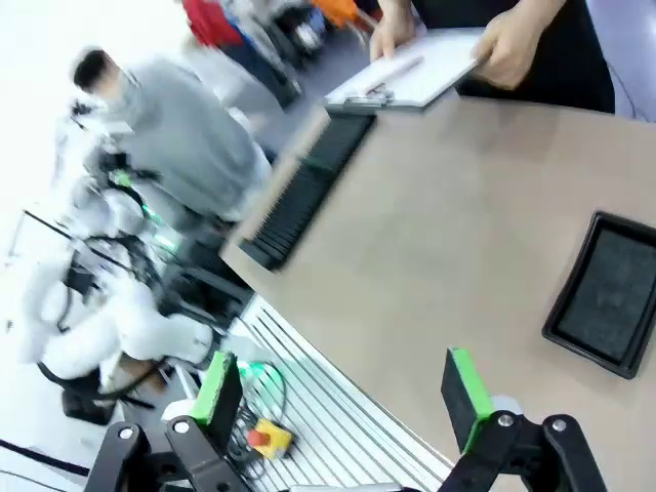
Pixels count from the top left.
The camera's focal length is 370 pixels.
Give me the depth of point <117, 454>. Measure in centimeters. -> Somewhere near 7.7cm.
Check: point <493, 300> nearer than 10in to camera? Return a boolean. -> False
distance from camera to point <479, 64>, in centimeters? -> Approximately 43.5cm.
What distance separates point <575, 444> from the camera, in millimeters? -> Roughly 72mm from the viewpoint.
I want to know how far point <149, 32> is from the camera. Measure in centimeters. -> The camera is 373.9cm from point <149, 32>.
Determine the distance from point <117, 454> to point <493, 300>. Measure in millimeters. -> About 514mm.
